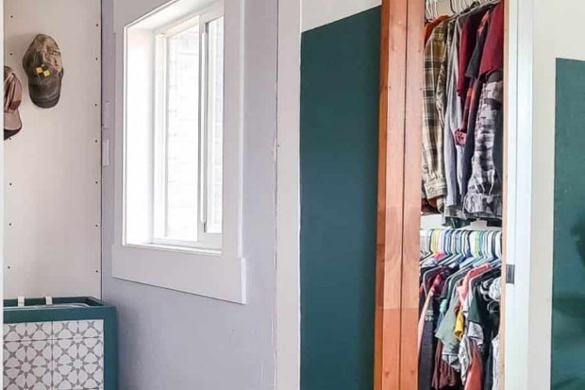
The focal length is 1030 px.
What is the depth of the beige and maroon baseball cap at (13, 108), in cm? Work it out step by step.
Edge pixels: (9, 66), (8, 139)
Real size ~ 31.4 cm
Size in pixels = sqrt((9 - 8)**2 + (139 - 66)**2) = 73 px
Distance = focal length * real size / size in pixels = 1030 * 31.4 / 73 = 443.0 cm
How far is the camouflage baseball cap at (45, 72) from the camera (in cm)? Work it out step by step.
Edge pixels: (37, 34), (50, 108)
Real size ~ 33.6 cm
Size in pixels = sqrt((50 - 37)**2 + (108 - 34)**2) = 75 px
Distance = focal length * real size / size in pixels = 1030 * 33.6 / 75 = 461.4 cm
